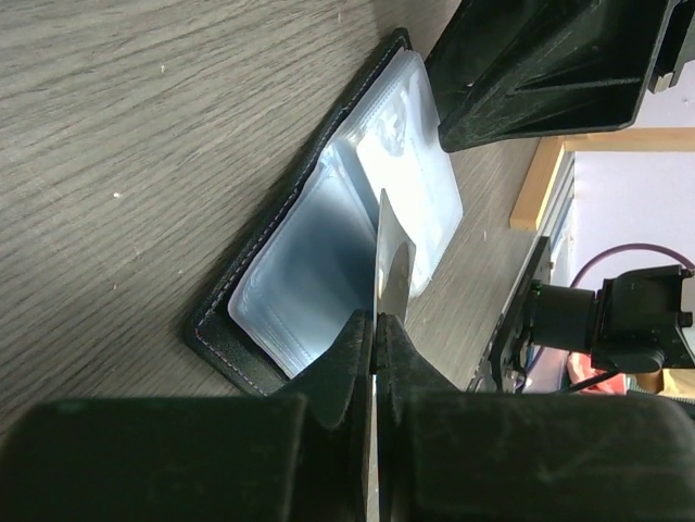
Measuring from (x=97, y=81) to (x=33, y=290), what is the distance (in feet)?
0.150

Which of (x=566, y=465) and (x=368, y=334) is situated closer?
(x=566, y=465)

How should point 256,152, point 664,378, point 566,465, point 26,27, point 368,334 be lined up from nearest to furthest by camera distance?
point 566,465, point 26,27, point 368,334, point 256,152, point 664,378

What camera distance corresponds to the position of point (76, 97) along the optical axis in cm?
10.0

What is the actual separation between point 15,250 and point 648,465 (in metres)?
0.107

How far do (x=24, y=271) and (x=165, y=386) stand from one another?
1.82 inches

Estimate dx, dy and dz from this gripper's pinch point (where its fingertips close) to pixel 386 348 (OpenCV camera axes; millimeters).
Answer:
(1, 1, -41)

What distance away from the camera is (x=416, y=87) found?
0.650 ft

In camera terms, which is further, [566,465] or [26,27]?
[26,27]

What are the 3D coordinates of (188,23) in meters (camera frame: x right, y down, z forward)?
(-0.039, -0.059, 0.120)

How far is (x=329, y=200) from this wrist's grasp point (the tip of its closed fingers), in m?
0.045

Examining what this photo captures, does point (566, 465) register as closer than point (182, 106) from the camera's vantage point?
Yes

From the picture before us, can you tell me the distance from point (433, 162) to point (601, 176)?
0.558m

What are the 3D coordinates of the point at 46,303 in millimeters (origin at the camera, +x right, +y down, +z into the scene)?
(-62, 9, 100)

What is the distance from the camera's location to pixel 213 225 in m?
0.134

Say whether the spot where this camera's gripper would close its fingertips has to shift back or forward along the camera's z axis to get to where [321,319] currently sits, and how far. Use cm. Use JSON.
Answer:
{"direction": "forward", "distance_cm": 2.3}

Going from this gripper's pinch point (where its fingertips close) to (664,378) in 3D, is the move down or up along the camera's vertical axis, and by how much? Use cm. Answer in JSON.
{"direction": "down", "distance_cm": 32.9}

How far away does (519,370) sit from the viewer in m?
0.438

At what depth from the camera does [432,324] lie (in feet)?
0.909

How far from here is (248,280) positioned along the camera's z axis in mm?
141

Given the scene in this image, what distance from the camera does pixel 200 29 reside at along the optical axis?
123mm

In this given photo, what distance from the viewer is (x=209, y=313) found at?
0.133m

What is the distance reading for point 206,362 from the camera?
137 millimetres

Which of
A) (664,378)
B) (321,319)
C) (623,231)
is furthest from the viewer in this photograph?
(664,378)

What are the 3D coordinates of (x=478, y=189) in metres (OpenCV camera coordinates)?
(0.091, -0.049, 0.321)

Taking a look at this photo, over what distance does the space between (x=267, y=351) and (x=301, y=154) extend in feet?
0.217

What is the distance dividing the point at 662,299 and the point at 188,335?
387 millimetres
